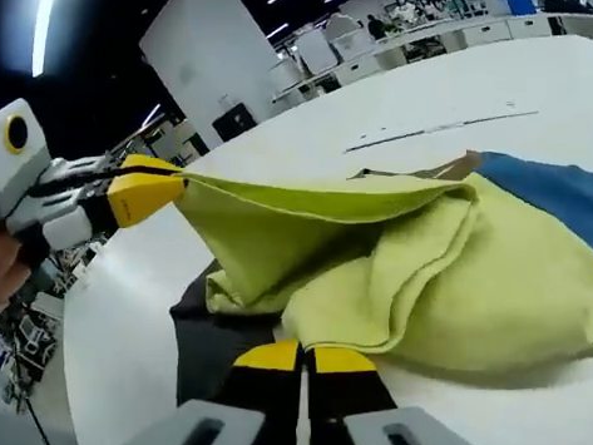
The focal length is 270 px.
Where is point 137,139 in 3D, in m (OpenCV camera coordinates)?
(-3.648, -1.875, 5.055)

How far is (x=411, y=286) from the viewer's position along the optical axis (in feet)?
0.38

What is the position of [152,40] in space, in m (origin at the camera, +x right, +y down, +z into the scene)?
(-1.769, -2.204, 2.302)

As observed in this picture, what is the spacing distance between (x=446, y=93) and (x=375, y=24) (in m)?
5.27

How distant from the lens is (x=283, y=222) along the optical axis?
0.17 m

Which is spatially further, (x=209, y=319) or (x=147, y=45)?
(x=147, y=45)

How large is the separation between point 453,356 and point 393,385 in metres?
0.04

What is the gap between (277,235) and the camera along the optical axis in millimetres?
176

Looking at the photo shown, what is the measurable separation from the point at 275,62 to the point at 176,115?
4.844 ft

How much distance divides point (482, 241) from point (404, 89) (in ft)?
1.64

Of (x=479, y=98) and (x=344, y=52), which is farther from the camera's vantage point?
(x=344, y=52)

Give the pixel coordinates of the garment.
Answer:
(449, 273)

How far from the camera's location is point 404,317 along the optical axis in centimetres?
11.0

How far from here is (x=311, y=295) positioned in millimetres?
146

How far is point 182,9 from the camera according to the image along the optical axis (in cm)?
194.4

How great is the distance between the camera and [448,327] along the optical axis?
4.18 inches

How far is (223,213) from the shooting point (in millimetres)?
166

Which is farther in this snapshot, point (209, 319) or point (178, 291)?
point (178, 291)
